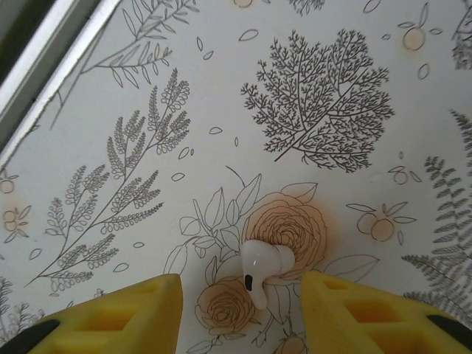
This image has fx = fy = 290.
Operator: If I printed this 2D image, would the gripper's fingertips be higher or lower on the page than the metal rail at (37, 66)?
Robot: Lower
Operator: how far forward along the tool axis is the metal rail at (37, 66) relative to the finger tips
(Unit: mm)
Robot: 53 mm
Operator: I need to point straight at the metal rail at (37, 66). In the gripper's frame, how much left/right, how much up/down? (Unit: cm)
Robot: Left 8.1 cm and up 6.3 cm
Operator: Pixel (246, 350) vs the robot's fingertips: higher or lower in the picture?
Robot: Lower
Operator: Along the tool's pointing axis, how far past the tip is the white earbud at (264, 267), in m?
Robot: 0.017 m
